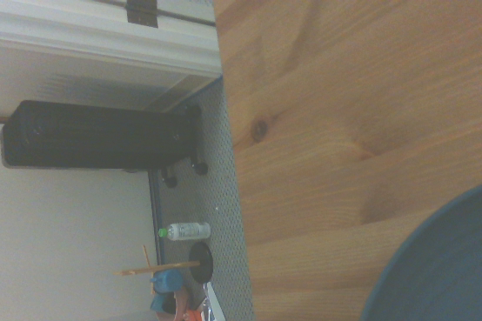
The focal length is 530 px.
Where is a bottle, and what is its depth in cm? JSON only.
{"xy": [177, 230], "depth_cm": 149.8}
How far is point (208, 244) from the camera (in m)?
1.538
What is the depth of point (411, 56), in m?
0.339
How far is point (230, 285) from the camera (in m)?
1.447
